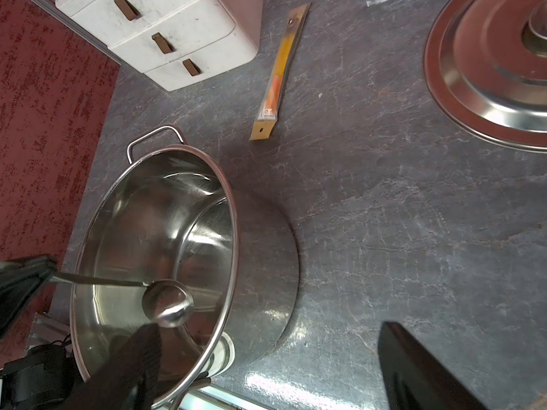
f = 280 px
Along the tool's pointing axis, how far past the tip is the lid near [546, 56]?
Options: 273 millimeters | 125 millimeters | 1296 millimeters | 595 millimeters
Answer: 273 millimeters
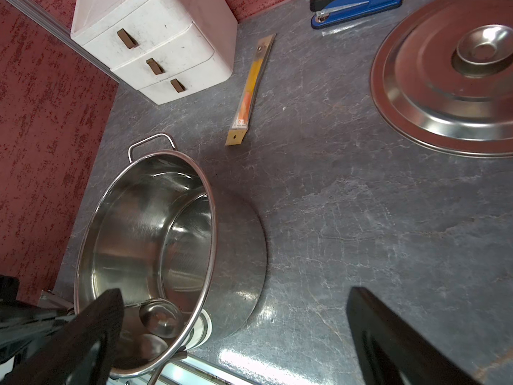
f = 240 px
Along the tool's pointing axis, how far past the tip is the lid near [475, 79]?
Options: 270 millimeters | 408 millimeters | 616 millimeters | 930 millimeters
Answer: 270 millimeters
